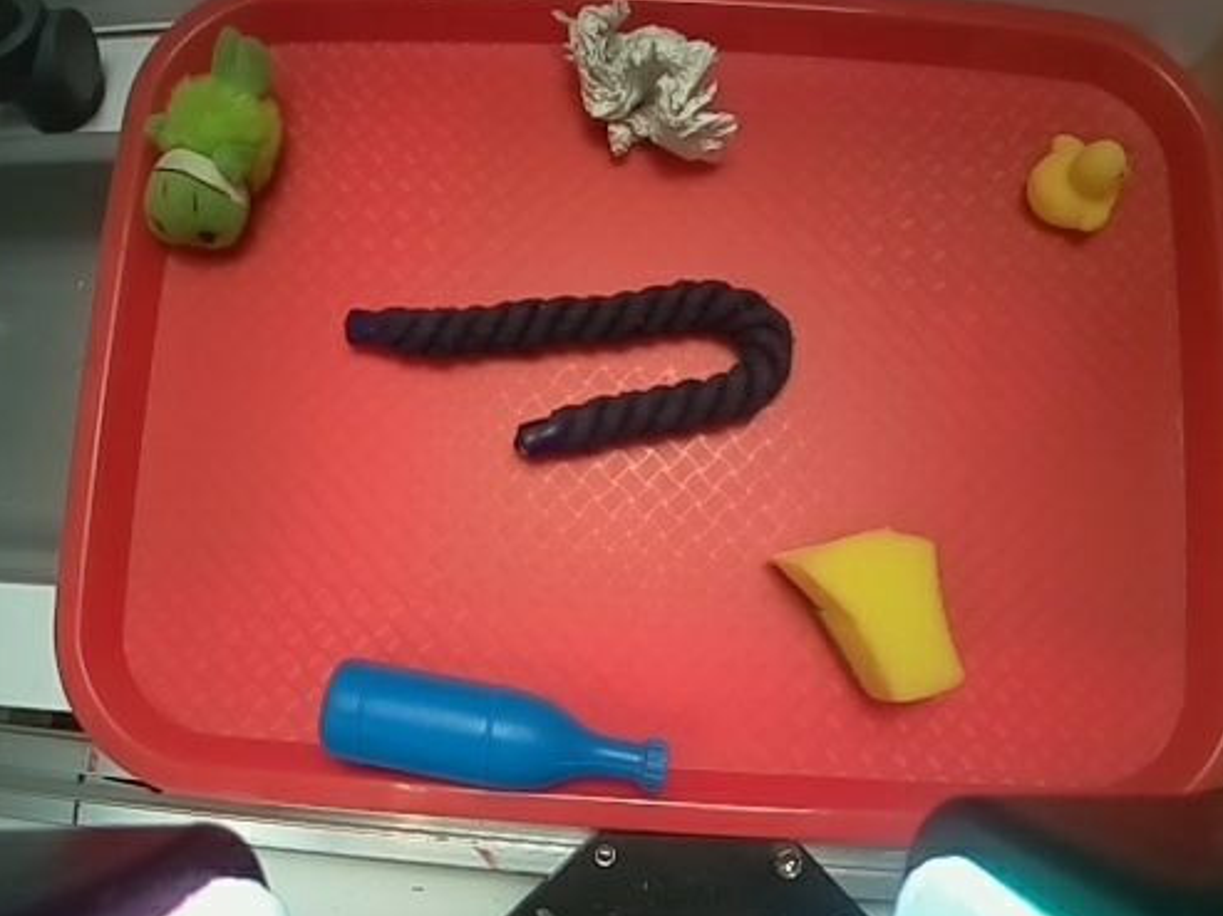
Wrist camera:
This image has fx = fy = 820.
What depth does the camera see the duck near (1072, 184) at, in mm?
283
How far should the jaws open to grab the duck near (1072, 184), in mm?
31
